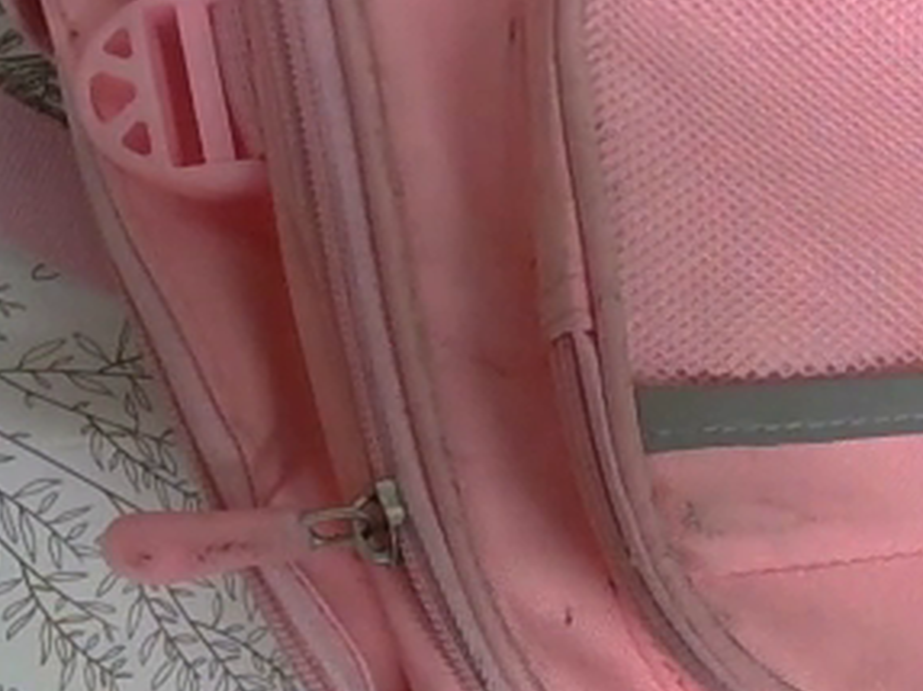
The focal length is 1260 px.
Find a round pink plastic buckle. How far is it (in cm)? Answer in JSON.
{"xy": [162, 117], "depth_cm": 18.9}
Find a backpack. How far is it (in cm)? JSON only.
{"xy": [876, 290], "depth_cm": 19.6}
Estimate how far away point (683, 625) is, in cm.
17.3
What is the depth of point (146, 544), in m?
0.166
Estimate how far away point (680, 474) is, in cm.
17.7
